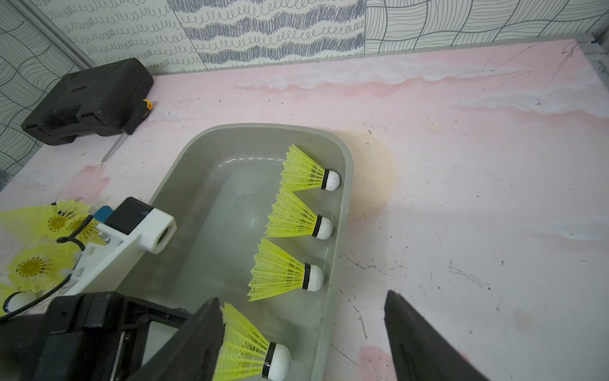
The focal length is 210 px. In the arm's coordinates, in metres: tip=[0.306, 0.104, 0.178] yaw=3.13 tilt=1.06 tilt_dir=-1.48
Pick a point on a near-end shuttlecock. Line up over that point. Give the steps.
Near-end shuttlecock: at (303, 175)
Going straight down, the gripper lands at: (325, 322)
Error right in the image ~ -0.022 m
Error up in the image ~ 0.156 m
Image right, in the arm's axes = (cos(yaw), sin(yaw)) = (cos(3.13), sin(3.13)) = (-1.000, 0.012)
Image up, in the arm's axes = (-sin(yaw), cos(yaw)) = (-0.012, -1.000)
Move = error right * image right + error up * image up = -0.022 * (-1.000, 0.012) + 0.156 * (-0.012, -1.000) = (0.020, -0.156) m
Target = tip + move = (0.306, 0.104) + (0.020, -0.156) = (0.326, -0.052) m
Length of the move = sqrt(0.020**2 + (-0.156)**2) = 0.157 m
Already lined up (within 0.02 m)? 0.157 >= 0.02, so no
